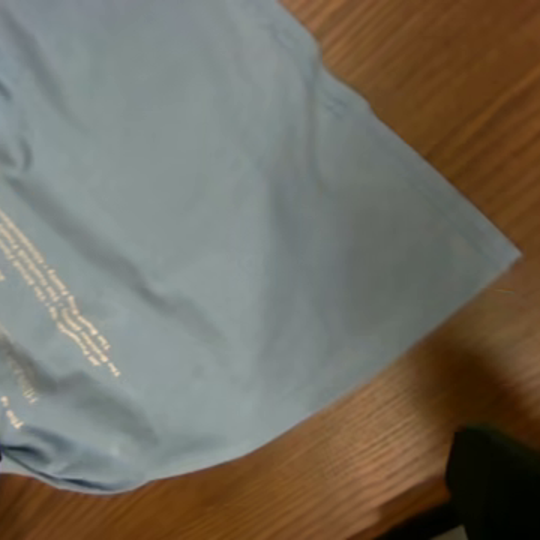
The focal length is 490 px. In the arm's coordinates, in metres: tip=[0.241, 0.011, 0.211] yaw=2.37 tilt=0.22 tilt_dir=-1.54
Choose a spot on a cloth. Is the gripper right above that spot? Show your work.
Cloth: pixel (108, 240)
Spot straight below the gripper: (280, 228)
Gap right in the picture ≈ -0.115 m
Gap up in the picture ≈ -0.013 m
Picture right, in the arm's axes = (cos(yaw), sin(yaw)) = (cos(2.37), sin(2.37)) = (-0.717, 0.697)
Picture up, in the arm's axes = (-sin(yaw), cos(yaw)) = (-0.697, -0.717)
Move = gap right × picture right + gap up × picture up = -0.115 × (-0.717, 0.697) + (-0.013) × (-0.697, -0.717) = (0.092, -0.071) m
Goal = tip + move = (0.241, 0.011) + (0.092, -0.071) = (0.333, -0.060) m
Length of the move = √(0.092² + (-0.071)²) = 0.116 m
Lined up (within 0.02 m)? 0.116 ≥ 0.02, so no
